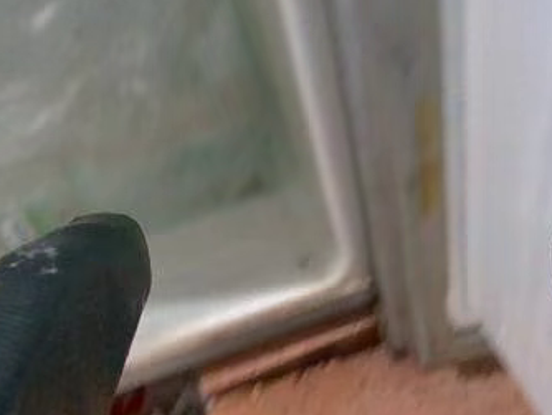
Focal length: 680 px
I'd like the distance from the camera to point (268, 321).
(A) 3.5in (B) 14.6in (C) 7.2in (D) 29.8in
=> (B)
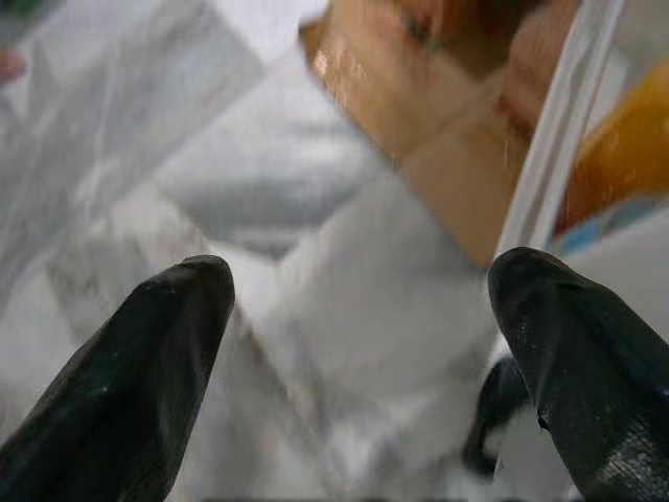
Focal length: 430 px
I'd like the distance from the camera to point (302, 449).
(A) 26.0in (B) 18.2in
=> (A)
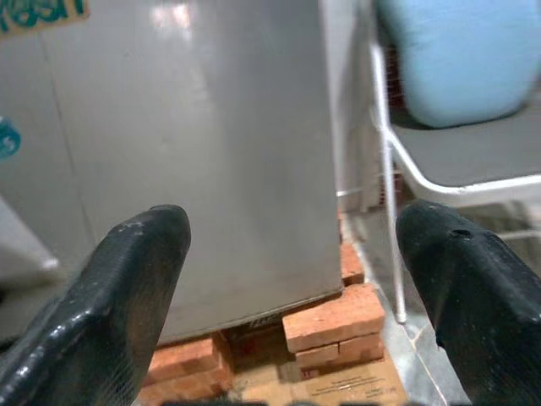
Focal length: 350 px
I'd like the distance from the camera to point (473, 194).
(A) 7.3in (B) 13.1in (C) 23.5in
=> (C)
